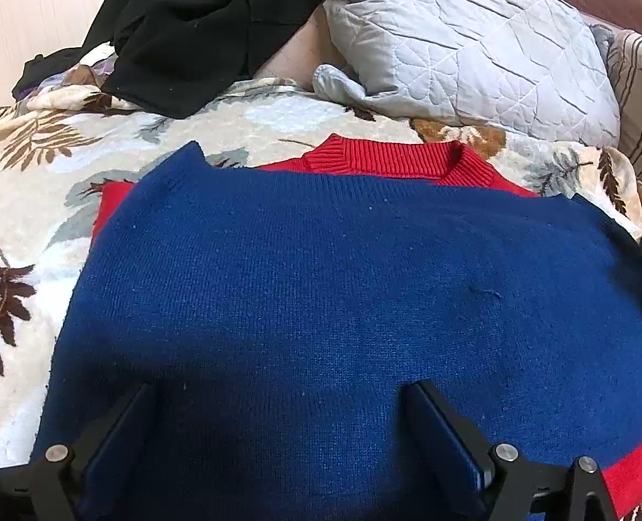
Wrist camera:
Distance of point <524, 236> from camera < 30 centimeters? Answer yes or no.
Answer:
Yes
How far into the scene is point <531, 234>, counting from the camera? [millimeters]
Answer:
165 millimeters
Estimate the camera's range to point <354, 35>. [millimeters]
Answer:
325 millimeters
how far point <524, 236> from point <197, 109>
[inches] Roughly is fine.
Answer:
14 inches
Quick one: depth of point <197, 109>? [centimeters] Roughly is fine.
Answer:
33 centimeters
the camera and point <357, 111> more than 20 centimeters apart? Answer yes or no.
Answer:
Yes
